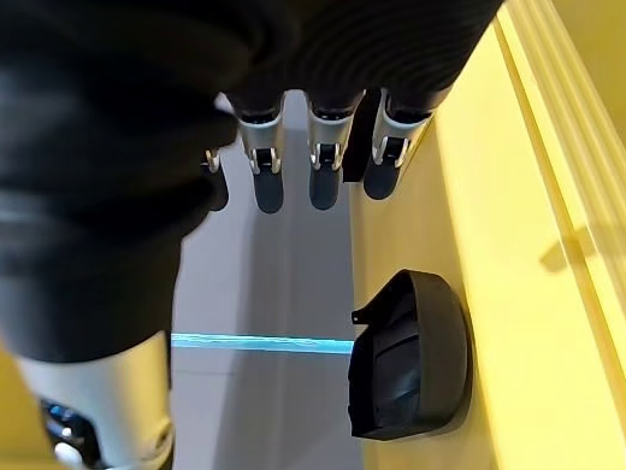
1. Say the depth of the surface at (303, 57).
7.8 centimetres.
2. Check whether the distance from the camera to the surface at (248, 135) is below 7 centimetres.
Nope.
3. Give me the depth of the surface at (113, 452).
7.8 centimetres.
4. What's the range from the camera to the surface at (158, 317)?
7.1 centimetres.
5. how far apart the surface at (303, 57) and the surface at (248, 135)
8.5 centimetres.
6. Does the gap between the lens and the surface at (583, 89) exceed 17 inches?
Nope.
